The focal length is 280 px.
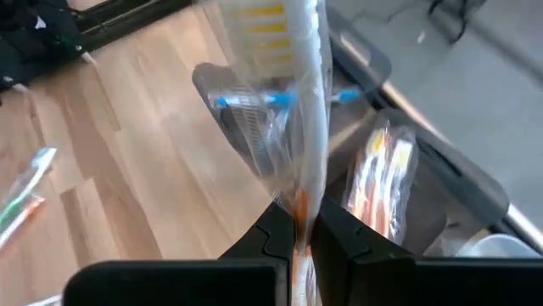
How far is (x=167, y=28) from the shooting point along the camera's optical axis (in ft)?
1.517

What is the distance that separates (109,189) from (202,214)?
129 mm

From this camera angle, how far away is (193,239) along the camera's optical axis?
1.035ft

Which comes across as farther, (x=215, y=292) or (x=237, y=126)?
(x=237, y=126)

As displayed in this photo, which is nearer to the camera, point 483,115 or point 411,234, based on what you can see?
point 411,234

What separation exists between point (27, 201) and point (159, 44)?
289 millimetres

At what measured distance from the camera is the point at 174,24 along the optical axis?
0.465 m

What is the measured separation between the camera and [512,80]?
50.57 inches

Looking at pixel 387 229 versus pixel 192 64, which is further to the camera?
pixel 192 64

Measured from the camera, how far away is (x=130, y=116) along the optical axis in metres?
0.393

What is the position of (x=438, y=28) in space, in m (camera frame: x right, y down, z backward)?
(0.849, -0.658, -1.436)

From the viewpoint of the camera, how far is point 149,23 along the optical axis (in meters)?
0.470

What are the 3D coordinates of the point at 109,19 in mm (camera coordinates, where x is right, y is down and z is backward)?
(-287, -229, -465)

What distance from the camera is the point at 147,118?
0.389 metres

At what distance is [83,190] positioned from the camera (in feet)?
1.147

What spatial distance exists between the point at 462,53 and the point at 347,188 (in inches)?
58.23

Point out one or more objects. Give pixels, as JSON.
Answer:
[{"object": "wrapped toothbrush", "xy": [304, 102]}]

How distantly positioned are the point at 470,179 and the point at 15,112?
60.3cm
